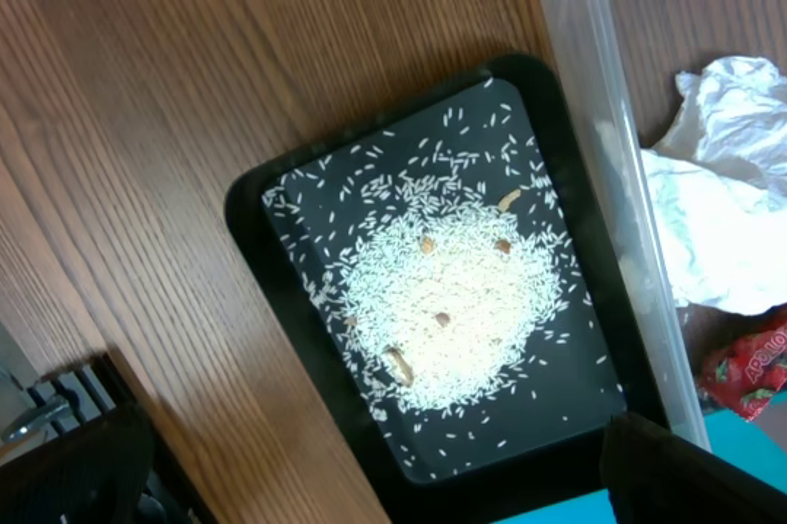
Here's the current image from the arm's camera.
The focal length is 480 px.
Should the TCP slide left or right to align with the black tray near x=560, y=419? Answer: right
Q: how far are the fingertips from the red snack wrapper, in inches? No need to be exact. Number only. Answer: 11
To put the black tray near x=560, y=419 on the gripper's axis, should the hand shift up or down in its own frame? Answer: down
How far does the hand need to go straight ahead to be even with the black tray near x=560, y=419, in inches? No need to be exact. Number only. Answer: 7
